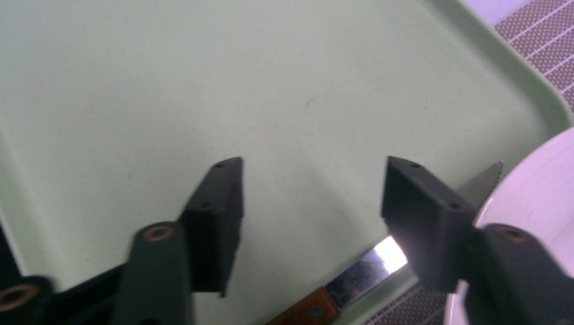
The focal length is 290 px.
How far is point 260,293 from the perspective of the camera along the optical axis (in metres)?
0.145

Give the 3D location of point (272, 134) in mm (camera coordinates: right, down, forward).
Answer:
(-7, -16, 160)

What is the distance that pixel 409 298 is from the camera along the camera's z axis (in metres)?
0.140

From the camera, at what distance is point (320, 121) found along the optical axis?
160 mm

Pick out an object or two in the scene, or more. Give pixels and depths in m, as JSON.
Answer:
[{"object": "brown wooden handle", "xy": [310, 310], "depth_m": 0.135}]

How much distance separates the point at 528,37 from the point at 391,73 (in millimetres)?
79

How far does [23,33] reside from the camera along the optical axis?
0.601 feet

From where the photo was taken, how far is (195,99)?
167 millimetres

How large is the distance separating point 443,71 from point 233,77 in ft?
0.385

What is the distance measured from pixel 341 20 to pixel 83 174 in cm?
17.1

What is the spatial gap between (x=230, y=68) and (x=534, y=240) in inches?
6.08

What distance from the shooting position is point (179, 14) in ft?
0.589

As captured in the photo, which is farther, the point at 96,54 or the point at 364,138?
the point at 96,54

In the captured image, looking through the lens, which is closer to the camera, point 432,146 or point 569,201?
point 569,201

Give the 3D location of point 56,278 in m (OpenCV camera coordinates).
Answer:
(-0.119, 0.060, 0.151)

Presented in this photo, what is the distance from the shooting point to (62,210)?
15.9cm

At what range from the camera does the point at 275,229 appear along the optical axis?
150mm

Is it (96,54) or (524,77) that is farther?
(96,54)
